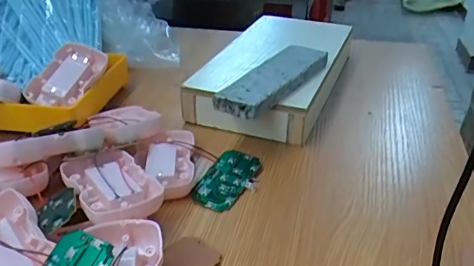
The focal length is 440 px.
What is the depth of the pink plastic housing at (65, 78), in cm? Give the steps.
Edge pixels: (93, 47), (42, 105)
Actual size ≈ 8.0 cm
Size in pixels = √((93 - 42)² + (105 - 47)²) = 77 px
Depth = focal length × actual size / size in pixels = 440 × 8.0 / 77 = 45.7 cm
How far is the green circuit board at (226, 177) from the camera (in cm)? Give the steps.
Edge pixels: (251, 155), (205, 207)
Actual size ≈ 6.0 cm
Size in pixels = √((251 - 205)² + (207 - 155)²) = 69 px
Depth = focal length × actual size / size in pixels = 440 × 6.0 / 69 = 38.3 cm
